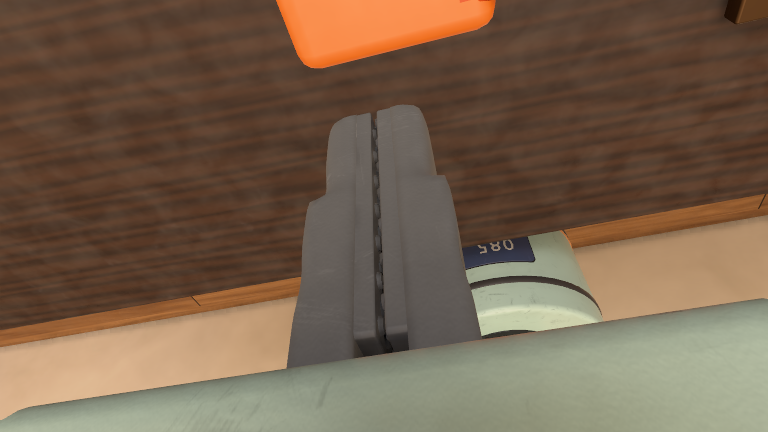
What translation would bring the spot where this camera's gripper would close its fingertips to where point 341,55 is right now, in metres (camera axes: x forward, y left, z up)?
(0.176, 0.027, 0.072)

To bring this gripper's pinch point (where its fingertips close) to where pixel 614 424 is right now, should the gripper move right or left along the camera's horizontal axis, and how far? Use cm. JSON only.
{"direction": "right", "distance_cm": 2.0}

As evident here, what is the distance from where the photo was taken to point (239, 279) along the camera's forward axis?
71.2cm

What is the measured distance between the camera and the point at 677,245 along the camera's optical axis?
1.79 m

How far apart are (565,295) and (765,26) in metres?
0.39

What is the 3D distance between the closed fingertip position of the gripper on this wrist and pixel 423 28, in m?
0.19

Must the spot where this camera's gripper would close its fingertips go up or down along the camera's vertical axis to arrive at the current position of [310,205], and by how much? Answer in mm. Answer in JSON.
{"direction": "down", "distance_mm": 35}

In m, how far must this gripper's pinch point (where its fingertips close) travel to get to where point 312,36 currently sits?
0.19

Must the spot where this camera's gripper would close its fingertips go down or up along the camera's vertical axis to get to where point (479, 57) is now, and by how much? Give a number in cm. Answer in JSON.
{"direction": "up", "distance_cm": 12.8}

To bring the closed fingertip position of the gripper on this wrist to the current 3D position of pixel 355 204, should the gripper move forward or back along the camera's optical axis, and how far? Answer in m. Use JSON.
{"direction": "back", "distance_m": 0.045}

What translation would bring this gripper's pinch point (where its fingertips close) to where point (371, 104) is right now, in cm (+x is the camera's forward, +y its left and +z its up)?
(37.0, 1.2, 8.7)

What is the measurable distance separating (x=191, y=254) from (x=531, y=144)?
50.3 cm

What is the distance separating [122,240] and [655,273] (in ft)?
5.90

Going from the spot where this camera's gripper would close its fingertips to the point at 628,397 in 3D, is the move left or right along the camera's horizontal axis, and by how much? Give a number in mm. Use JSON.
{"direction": "right", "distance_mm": 21}

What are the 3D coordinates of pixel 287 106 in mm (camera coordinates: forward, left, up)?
(498, 107, 122)

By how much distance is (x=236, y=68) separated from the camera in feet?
1.52

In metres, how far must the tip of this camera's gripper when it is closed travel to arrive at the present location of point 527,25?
0.38

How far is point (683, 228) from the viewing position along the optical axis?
1829 mm

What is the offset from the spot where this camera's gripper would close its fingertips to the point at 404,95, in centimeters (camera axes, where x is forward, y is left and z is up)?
(36.4, -2.4, 9.6)

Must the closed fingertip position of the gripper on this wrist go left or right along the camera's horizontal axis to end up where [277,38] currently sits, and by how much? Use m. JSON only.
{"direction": "left", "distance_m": 0.104}
